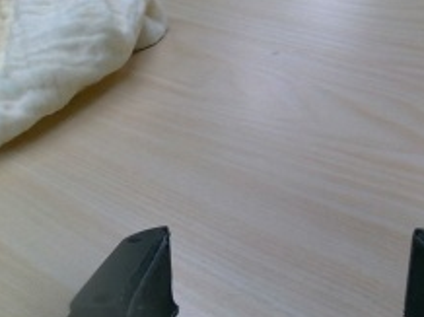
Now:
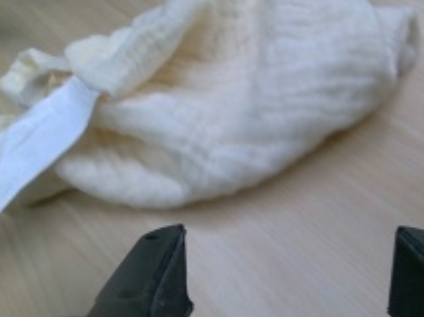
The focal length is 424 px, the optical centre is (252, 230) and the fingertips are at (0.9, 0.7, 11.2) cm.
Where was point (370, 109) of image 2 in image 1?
[117, 66]
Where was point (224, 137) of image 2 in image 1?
out of view
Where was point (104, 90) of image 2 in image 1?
out of view
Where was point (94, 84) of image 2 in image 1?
out of view
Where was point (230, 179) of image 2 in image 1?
out of view
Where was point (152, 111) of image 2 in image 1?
out of view
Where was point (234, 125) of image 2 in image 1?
out of view
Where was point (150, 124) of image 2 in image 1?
out of view
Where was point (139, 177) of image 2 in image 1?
out of view
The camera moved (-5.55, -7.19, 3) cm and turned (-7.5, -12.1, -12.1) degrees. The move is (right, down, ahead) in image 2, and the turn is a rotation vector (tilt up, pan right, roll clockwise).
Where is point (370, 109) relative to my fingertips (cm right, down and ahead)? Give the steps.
In image 1: (117, 66)
Lens distortion: small
Without the rotation = (117, 66) rotated by (7.5, 12.1, 12.1) degrees = (248, -11)
Shift in x = 248 - 370 = -122 px
Pixels from centre = 248 - 252 = -4 px
Depth = (focal length * move right - pixels from centre * move ahead) / shift = (424 * (-5.55) - (-4) * 3) / (-122) = (-2353.2 - (-12)) / (-122) = -2341.2 / (-122) = 19.2 cm
Right of the camera = (x - centre x) * depth / focal length = (370 - 252) * 19.2 / 424 = 5.3 cm
Down from the camera = (y - centre y) * depth / focal length = (109 - 230) * 19.2 / 424 = -5.5 cm
Offset = (right, down, depth) - fingertips = (5.3, -5.5, 19.2) - (0.9, 0.7, 11.2) = (4.4, -6.2, 8.0) cm
Between the fingers? no
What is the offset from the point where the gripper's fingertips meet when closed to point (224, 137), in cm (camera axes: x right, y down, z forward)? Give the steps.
In image 1: out of view, so can't triangulate
Depth by eye ~ 17.8 cm
Right of the camera = (x - centre x) * depth / focal length = (224 - 252) * 17.8 / 424 = -1.2 cm
Down from the camera = (y - centre y) * depth / focal length = (137 - 230) * 17.8 / 424 = -3.9 cm
Offset = (right, down, depth) - fingertips = (-1.2, -3.9, 17.8) - (0.9, 0.7, 11.2) = (-2.1, -4.6, 6.6) cm
Between the fingers? no
